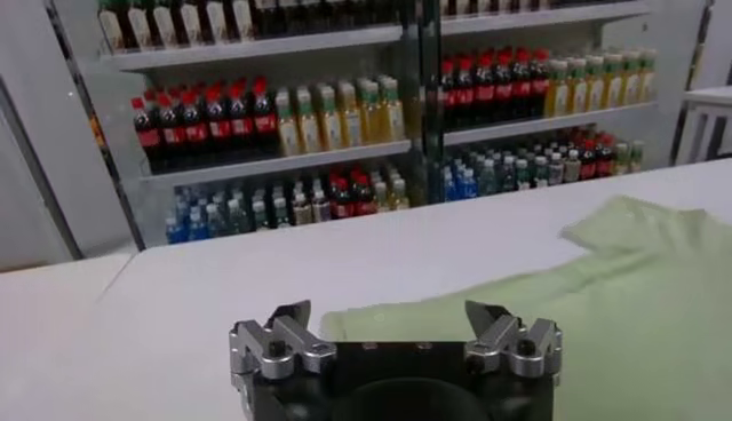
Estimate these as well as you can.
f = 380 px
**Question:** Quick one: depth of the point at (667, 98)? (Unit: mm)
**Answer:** It's about 1419 millimetres away.

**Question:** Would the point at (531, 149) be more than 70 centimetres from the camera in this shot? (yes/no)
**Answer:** Yes.

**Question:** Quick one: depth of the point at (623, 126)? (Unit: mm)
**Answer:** Roughly 1665 millimetres from the viewpoint.

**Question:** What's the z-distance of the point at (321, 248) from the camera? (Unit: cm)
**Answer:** Depth: 53.3 centimetres.

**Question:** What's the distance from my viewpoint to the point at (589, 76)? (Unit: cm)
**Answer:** 136.9 centimetres.

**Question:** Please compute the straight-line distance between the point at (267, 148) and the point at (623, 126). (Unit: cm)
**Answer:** The distance is about 154.2 centimetres.

